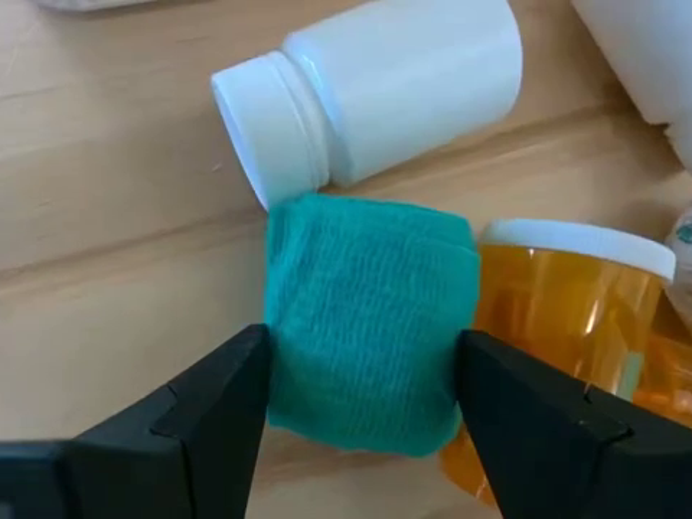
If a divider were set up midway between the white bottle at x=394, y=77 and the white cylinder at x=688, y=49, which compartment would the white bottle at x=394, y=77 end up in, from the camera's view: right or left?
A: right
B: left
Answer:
B
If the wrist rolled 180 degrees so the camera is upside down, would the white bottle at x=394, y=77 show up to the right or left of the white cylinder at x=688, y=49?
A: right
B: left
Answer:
A
